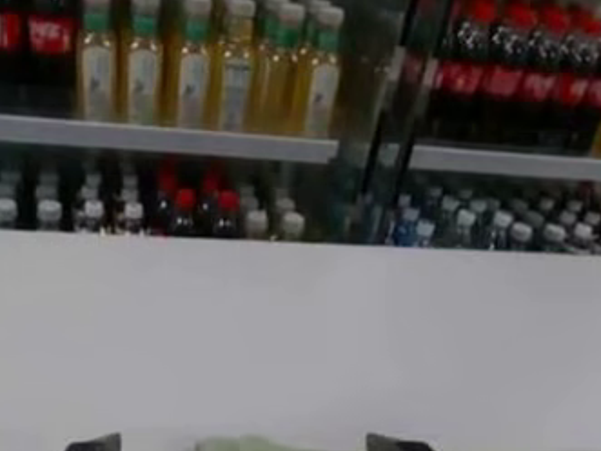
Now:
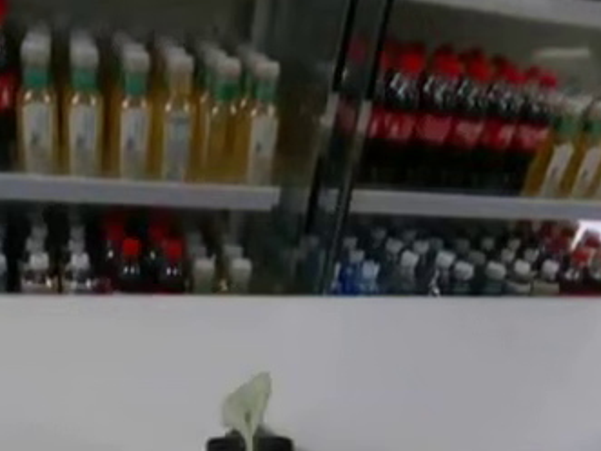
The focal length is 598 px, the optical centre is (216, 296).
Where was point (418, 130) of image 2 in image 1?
[485, 83]
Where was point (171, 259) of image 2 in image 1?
[224, 211]
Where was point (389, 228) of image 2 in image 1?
[445, 186]
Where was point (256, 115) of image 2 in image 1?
[318, 64]
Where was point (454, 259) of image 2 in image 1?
[512, 219]
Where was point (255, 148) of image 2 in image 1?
[314, 98]
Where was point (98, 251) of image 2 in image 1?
[152, 202]
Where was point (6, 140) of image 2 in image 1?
[65, 86]
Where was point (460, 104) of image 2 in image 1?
[531, 56]
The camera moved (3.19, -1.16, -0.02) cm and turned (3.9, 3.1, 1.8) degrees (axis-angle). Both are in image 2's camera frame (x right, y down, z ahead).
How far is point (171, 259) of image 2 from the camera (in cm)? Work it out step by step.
Match in image 1: (224, 211)
Lens distortion: small
Without the rotation = (224, 211) rotated by (-3.9, -3.1, -1.8) degrees = (190, 252)
Shift in x = 190 - 171 = 19 px
Pixels from centre = 190 - 216 = -26 px
Depth = (focal length × move right - pixels from centre × move ahead) / shift = (598 × 3.19 - (-26) × (-0.02)) / 19 = (1907.62 - 0.52) / 19 = 1907.1 / 19 = 100.4 cm
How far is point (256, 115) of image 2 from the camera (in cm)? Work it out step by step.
Match in image 1: (318, 64)
Lens distortion: small
Without the rotation = (318, 64) rotated by (-3.9, -3.1, -1.8) degrees = (277, 109)
Shift in x = 277 - 256 = 21 px
Pixels from centre = 277 - 216 = 61 px
Depth = (focal length × move right - pixels from centre × move ahead) / shift = (598 × 3.19 - 61 × (-0.02)) / 21 = (1907.62 - (-1.22)) / 21 = 1908.84 / 21 = 90.9 cm
